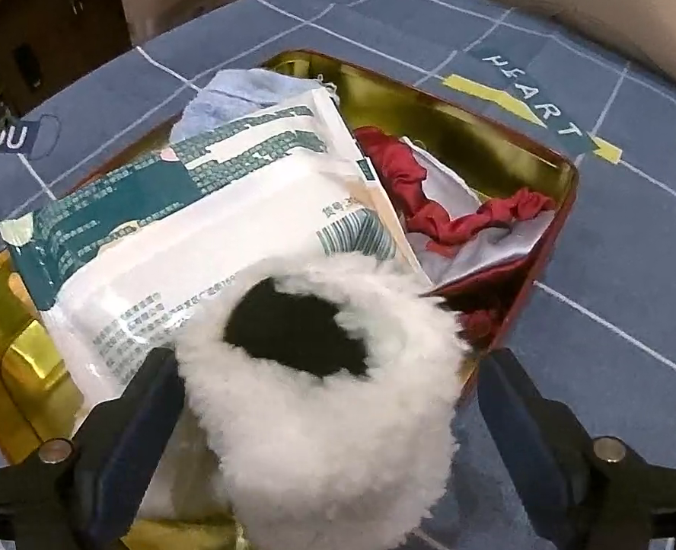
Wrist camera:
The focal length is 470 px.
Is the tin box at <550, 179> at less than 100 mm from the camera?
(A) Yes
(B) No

(B)

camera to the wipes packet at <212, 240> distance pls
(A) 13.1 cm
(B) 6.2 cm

(A)

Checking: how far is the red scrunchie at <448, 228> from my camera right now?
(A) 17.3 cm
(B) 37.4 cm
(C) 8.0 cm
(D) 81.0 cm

(A)

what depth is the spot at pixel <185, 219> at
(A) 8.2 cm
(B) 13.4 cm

(B)

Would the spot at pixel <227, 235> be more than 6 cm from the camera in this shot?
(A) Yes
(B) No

(A)

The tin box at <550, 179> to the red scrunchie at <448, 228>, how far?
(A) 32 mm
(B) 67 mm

(B)

